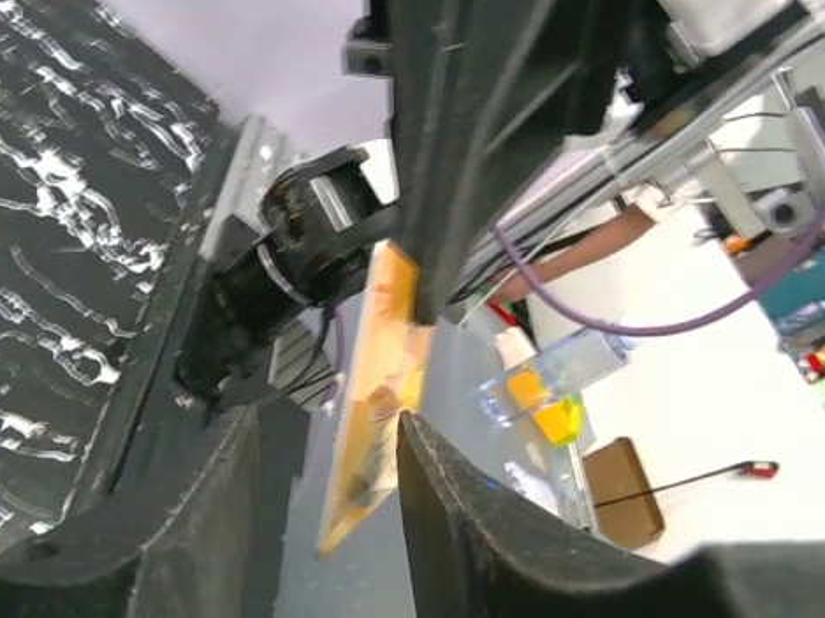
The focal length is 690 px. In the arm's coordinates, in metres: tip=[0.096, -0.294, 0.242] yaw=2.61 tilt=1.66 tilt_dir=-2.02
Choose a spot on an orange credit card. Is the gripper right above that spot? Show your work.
Orange credit card: at (384, 388)
Where the gripper would land: (324, 426)
Error right in the picture: about 0.001 m
Error up in the picture: about -0.001 m
Picture right, in the arm's axes = (cos(yaw), sin(yaw)) = (cos(2.61), sin(2.61)) = (-0.862, 0.507)
Picture up, in the arm's axes = (-sin(yaw), cos(yaw)) = (-0.507, -0.862)
Move = error right * picture right + error up * picture up = 0.001 * (-0.862, 0.507) + (-0.001) * (-0.507, -0.862) = (0.000, 0.001) m
New position = tip + move = (0.096, -0.294) + (0.000, 0.001) = (0.096, -0.293) m
Distance to move = sqrt(0.000^2 + 0.001^2) = 0.001 m
Lined up (within 0.02 m)? 0.001 < 0.02, so yes
